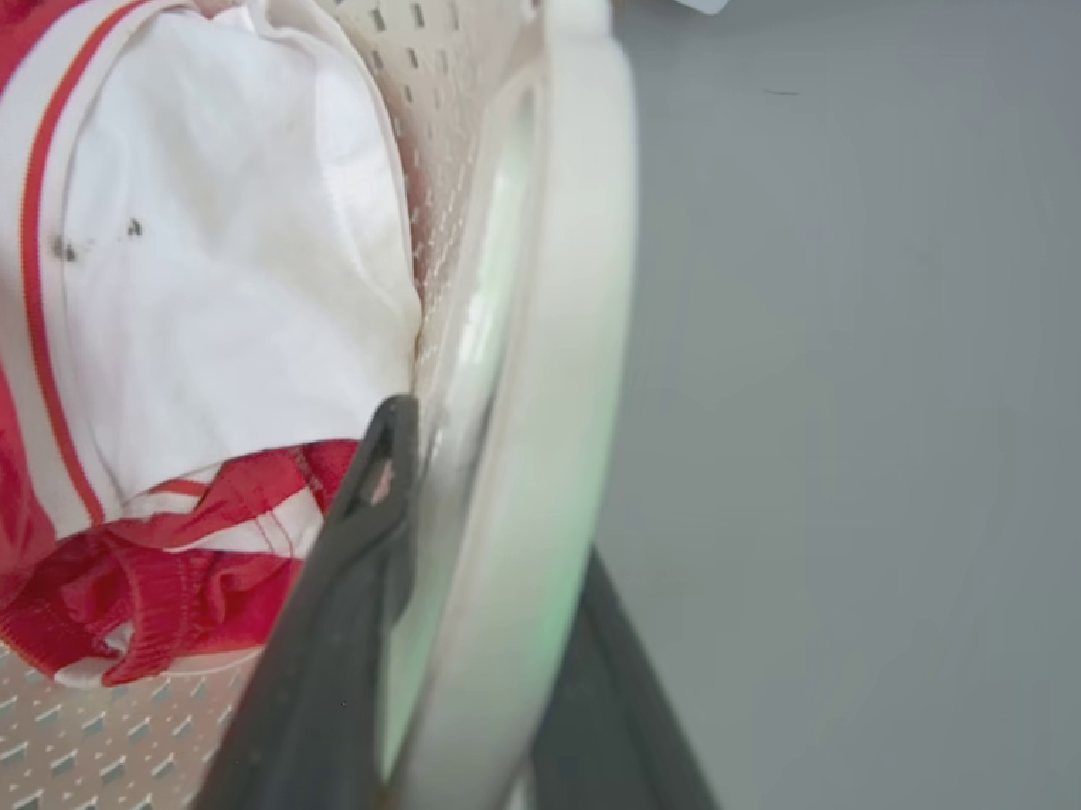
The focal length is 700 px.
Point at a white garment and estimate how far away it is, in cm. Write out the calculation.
Pixel: (233, 245)
Endpoints: (155, 18), (280, 447)
Apparent span = sqrt((280 - 155)**2 + (447 - 18)**2) = 447 px
True span ~ 10.5 cm
Distance = focal length * true span / apparent span = 700 * 10.5 / 447 = 16.4 cm
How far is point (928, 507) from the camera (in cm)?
36.0
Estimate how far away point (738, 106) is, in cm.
39.4
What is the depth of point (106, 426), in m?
0.156
